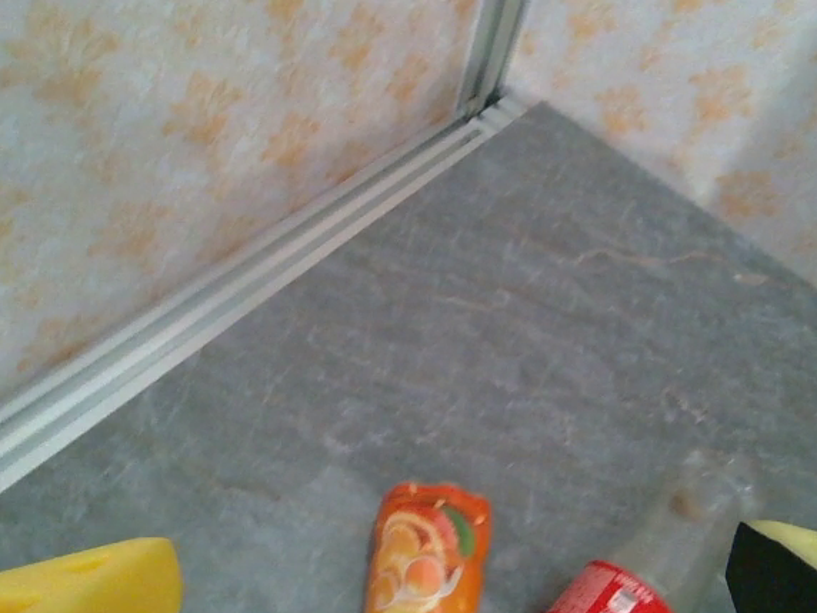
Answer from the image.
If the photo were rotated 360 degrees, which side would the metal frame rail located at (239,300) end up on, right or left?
Left
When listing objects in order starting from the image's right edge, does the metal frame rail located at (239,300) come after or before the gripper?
After
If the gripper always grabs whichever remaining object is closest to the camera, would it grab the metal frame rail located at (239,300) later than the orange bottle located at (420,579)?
Yes
